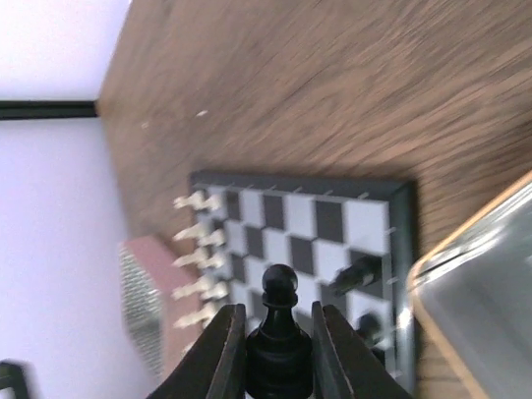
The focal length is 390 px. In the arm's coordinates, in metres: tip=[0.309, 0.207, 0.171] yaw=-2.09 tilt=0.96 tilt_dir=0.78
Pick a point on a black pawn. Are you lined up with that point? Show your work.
Black pawn: pixel (279, 326)
Going straight down, the gripper lands at: (278, 327)
Error right in the picture ~ 0.003 m
Error up in the picture ~ 0.001 m
Picture right, in the arm's axes = (cos(yaw), sin(yaw)) = (cos(-2.09), sin(-2.09)) = (-0.496, -0.868)
Picture up, in the arm's axes = (-sin(yaw), cos(yaw)) = (0.868, -0.496)
Move = error right * picture right + error up * picture up = 0.003 * (-0.496, -0.868) + 0.001 * (0.868, -0.496) = (-0.001, -0.003) m
Goal = tip + move = (0.309, 0.207) + (-0.001, -0.003) = (0.308, 0.204) m
Distance to move = sqrt((-0.001)**2 + (-0.003)**2) = 0.003 m
Lined up (within 0.02 m)? 0.003 < 0.02, so yes
